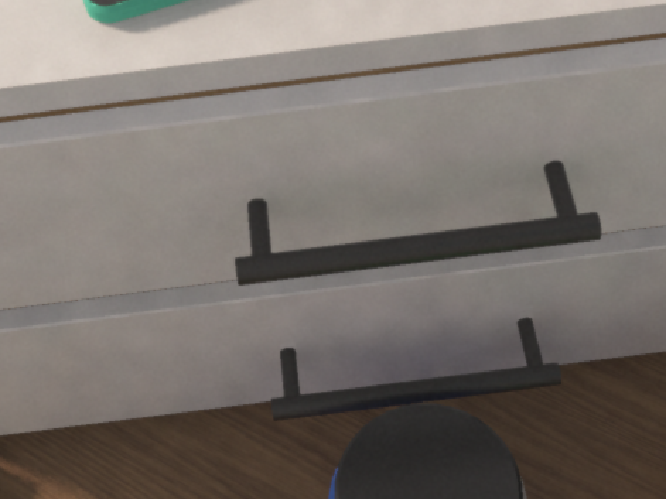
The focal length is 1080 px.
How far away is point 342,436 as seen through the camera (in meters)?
0.588

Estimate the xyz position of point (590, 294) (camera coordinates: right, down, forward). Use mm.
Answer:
(124, 22, 521)

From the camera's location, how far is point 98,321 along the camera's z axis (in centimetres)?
49.1

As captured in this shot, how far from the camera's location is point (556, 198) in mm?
417

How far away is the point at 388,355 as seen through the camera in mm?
552

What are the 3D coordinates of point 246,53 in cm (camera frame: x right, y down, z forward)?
(-3.0, -6.8, 37.3)

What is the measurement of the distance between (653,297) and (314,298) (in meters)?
0.169

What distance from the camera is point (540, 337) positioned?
55.4 cm

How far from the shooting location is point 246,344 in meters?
0.525

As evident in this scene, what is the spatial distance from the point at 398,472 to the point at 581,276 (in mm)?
126

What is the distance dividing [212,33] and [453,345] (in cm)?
23.7

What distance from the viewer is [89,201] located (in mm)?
413

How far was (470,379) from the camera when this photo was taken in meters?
0.517

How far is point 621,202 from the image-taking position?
0.456m

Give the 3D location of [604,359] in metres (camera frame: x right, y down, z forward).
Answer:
(0.151, 0.061, 0.603)
